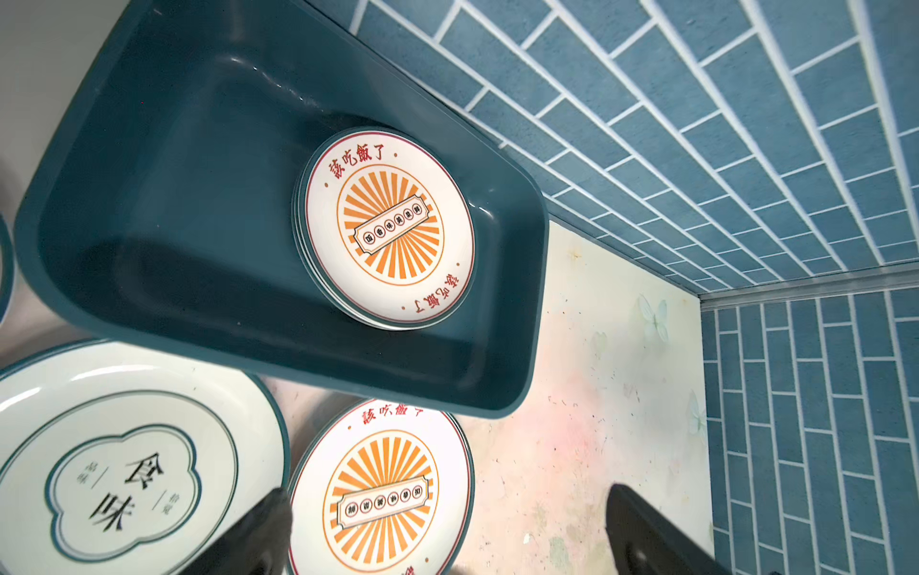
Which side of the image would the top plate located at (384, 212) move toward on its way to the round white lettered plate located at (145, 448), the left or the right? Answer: left
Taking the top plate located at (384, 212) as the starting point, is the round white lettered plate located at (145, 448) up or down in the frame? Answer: down
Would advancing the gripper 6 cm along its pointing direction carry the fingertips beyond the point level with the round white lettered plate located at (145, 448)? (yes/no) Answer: No.
